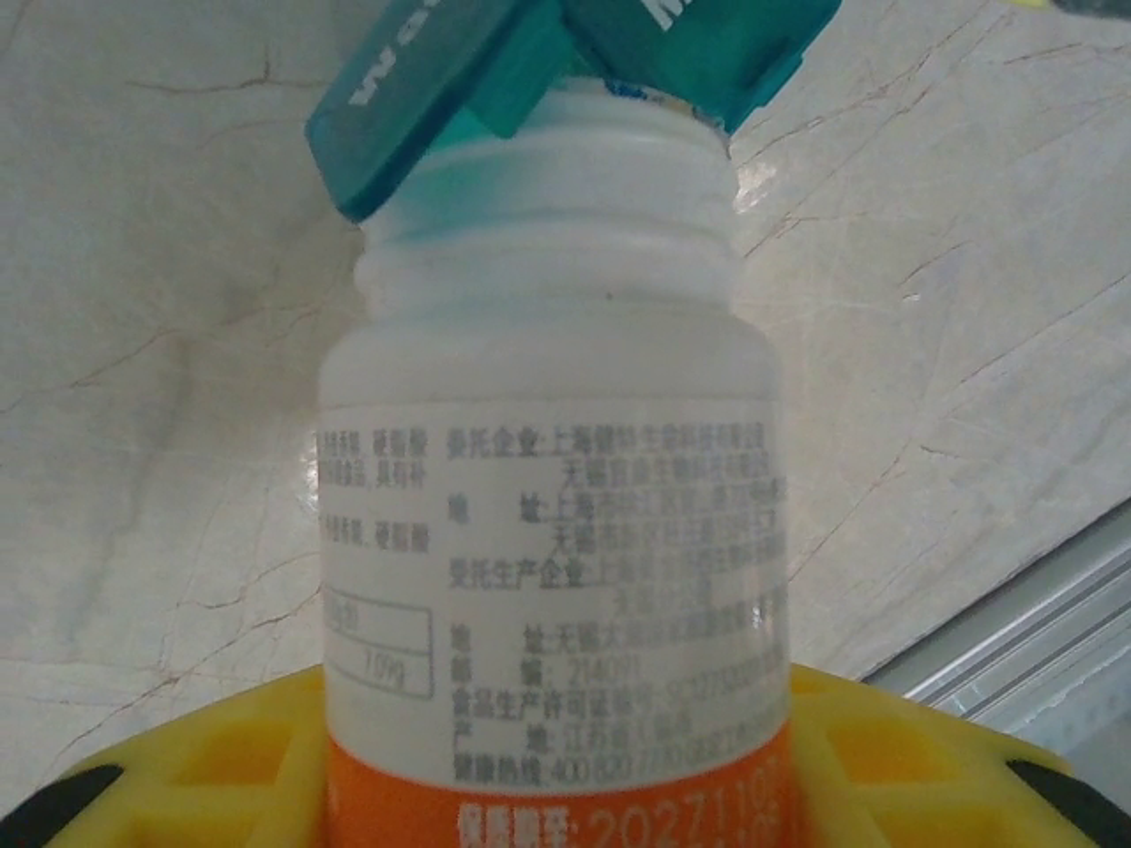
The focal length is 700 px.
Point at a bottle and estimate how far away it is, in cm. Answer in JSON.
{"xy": [552, 495], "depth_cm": 5.2}
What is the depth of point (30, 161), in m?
0.09
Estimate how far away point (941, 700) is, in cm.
24.7
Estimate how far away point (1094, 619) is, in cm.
26.0
